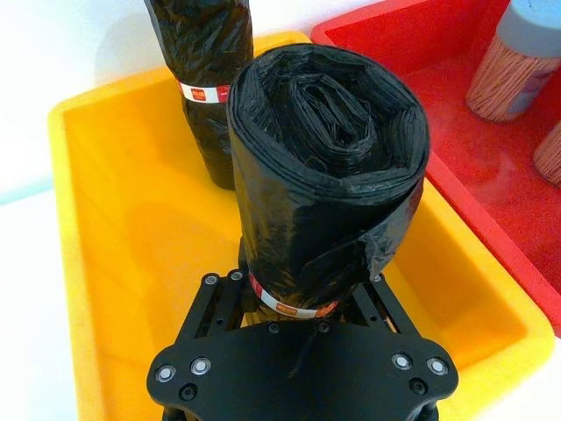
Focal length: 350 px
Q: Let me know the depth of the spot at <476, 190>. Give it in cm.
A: 25.2
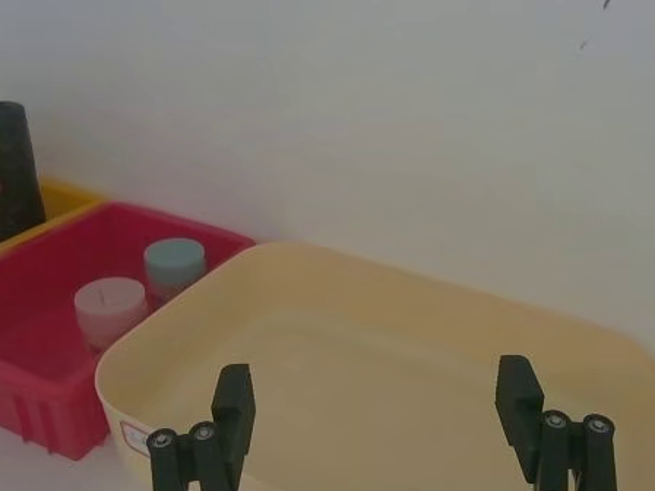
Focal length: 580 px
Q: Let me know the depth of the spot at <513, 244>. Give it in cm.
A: 45.4
